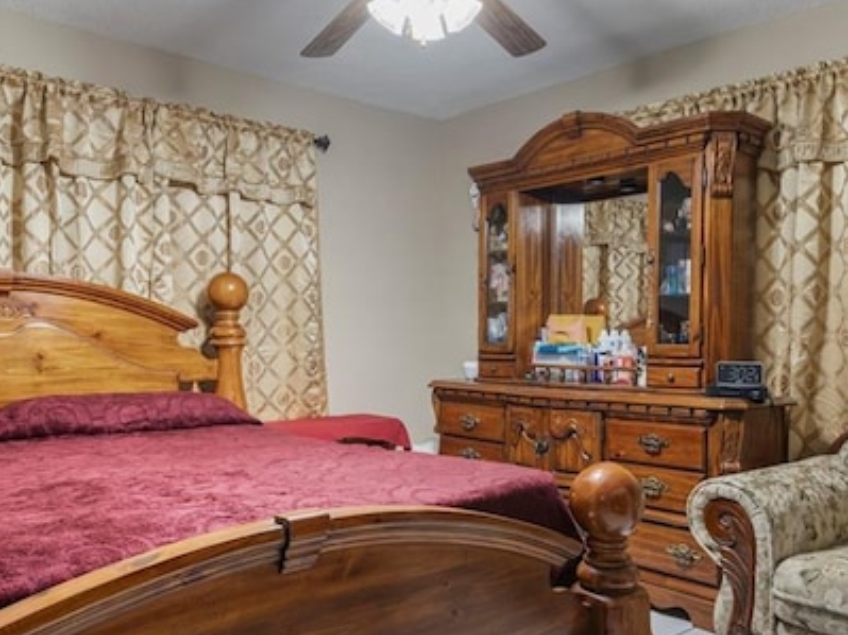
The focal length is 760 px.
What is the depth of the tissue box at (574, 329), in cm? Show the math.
Opposite edges: (543, 330), (605, 330)
Real size ≈ 29.1 cm
Size in pixels = 605 - 543 = 62 px
Distance = focal length * real size / size in pixels = 760 * 29.1 / 62 = 356.7 cm
